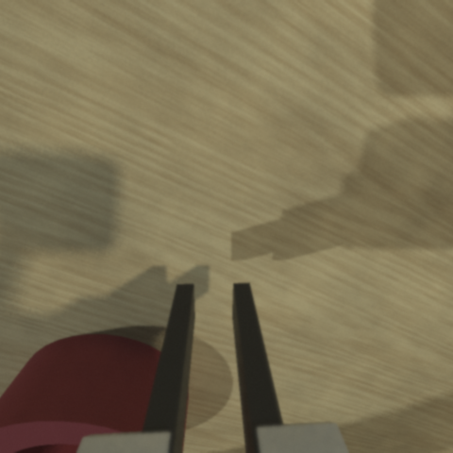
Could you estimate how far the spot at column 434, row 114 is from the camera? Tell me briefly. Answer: Estimated at 11.1 cm.
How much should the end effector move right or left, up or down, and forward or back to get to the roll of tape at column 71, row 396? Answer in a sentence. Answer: I'd say 6.9 cm to the left, 5.4 cm down and 0.1 cm forward.
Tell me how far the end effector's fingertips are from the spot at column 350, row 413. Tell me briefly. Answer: I'd put it at 18.5 cm.
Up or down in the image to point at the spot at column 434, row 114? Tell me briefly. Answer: Direction: up.
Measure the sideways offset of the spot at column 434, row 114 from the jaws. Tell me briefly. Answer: Close to 9.9 cm to the right.
